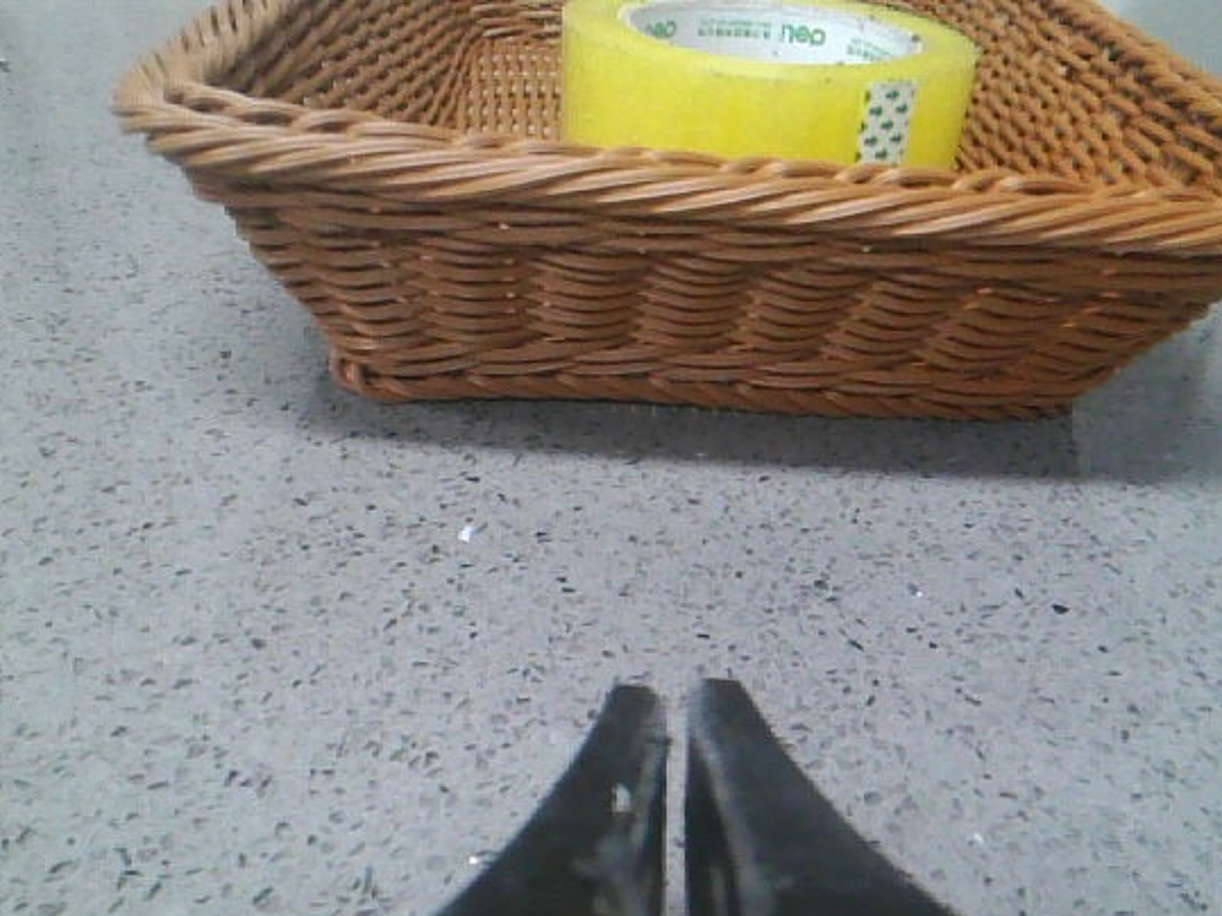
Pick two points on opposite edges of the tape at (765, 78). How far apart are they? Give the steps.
Real size ≈ 10.4 cm
Opposite edges: (562, 67), (972, 89)
Size in pixels = sqrt((972 - 562)^2 + (89 - 67)^2) = 411 px
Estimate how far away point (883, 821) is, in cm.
16.7
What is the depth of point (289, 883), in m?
0.15
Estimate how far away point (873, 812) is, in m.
0.17
